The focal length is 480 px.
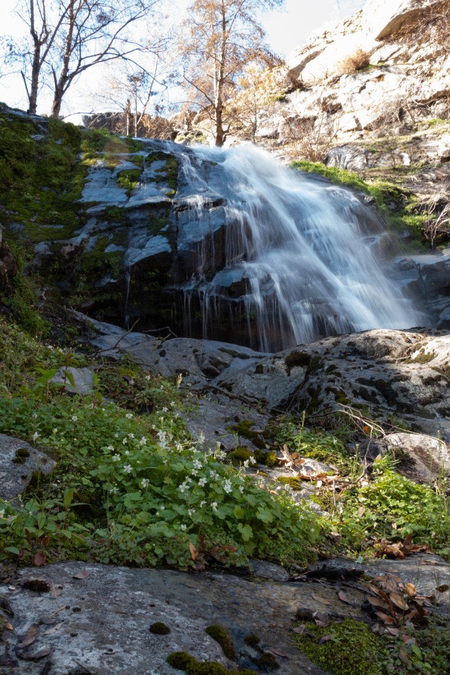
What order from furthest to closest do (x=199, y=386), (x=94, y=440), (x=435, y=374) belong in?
(x=199, y=386) > (x=435, y=374) > (x=94, y=440)

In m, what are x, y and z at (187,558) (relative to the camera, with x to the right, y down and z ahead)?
(-0.19, 1.09, 2.36)

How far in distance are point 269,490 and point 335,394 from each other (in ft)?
8.45

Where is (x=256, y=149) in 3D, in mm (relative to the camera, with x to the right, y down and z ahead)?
(1287, -7622, 19312)

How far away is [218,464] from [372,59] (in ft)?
92.9

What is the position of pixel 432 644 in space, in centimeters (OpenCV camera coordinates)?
(85, 125, 194)

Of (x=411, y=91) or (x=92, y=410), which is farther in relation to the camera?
(x=411, y=91)

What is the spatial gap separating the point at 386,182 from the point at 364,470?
15.4m

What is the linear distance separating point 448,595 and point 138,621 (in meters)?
1.60

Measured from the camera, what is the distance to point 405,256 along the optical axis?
1408 centimetres

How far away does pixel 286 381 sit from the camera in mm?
6777

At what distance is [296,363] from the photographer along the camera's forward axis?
6930 mm

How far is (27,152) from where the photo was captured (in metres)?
12.3

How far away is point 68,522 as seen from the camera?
2.45m

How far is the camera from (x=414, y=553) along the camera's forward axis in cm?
327

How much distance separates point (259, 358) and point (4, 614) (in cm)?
658

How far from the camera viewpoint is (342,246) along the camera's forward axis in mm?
13031

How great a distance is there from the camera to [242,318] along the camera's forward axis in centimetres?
1021

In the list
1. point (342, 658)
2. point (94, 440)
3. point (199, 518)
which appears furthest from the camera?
point (94, 440)

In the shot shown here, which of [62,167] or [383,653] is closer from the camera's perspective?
[383,653]

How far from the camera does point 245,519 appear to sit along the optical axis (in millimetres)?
2773

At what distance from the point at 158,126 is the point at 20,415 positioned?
32.5m

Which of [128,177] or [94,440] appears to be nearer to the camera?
[94,440]
